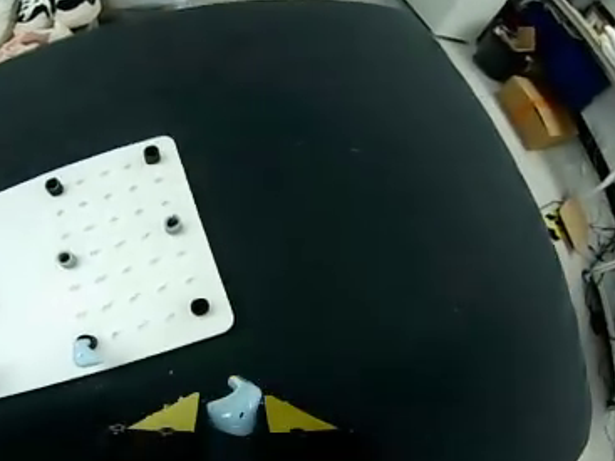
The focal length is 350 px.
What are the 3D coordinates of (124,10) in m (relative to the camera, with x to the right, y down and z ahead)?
(-0.639, -0.876, 1.039)

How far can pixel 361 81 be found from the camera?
1.161ft

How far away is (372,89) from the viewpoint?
13.93 inches

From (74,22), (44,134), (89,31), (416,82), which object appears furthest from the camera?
(74,22)

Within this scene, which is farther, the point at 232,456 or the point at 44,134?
the point at 44,134

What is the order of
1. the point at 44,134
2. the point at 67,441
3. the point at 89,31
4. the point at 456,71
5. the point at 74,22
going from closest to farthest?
the point at 67,441, the point at 44,134, the point at 89,31, the point at 456,71, the point at 74,22

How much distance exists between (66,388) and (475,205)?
0.40 m

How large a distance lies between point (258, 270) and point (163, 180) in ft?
0.32

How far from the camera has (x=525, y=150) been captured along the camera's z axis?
1719 mm

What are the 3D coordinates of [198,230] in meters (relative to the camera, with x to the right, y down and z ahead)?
(-0.077, -0.001, 0.241)

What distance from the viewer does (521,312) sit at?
32.0 cm

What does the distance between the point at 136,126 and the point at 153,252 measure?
117mm

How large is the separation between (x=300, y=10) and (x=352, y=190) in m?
0.25

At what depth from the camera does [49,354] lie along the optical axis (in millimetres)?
180

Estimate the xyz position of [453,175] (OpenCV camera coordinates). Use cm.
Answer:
(15.3, -5.9, 34.5)

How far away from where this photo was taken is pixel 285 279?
0.835 ft

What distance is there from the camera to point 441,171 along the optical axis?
340 mm

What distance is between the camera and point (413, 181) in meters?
0.32

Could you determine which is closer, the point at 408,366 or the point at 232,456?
the point at 232,456

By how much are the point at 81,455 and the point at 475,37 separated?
256.1 centimetres

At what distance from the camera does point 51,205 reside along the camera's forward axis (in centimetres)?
21.4

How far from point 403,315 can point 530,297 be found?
0.18m

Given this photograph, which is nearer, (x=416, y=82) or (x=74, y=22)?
(x=416, y=82)
